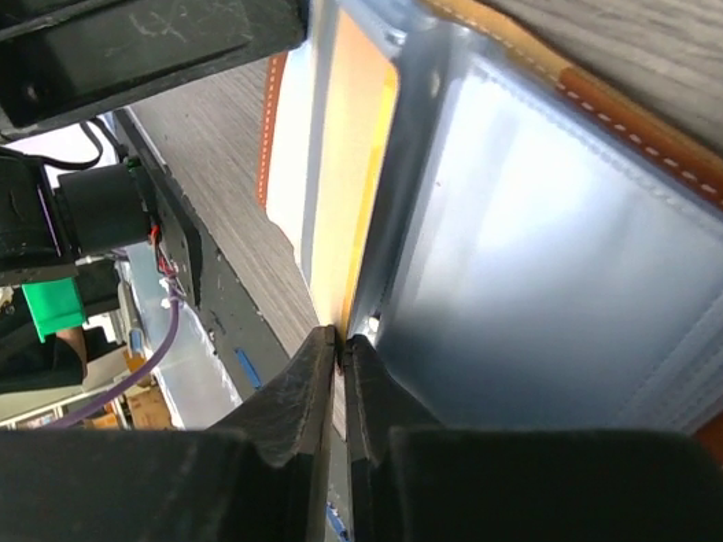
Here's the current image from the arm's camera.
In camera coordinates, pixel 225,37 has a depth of five inches.
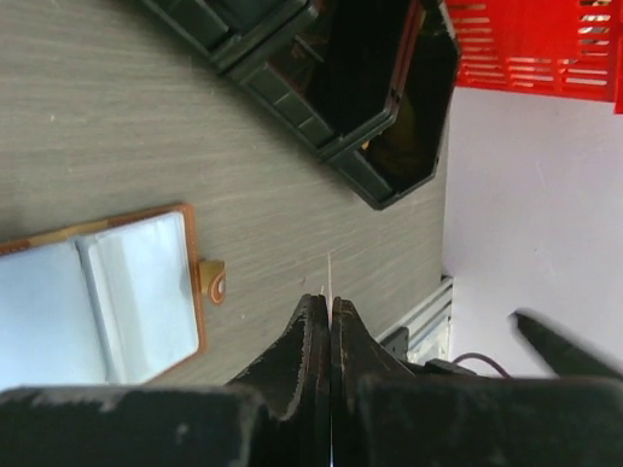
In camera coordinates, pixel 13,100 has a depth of nine inches.
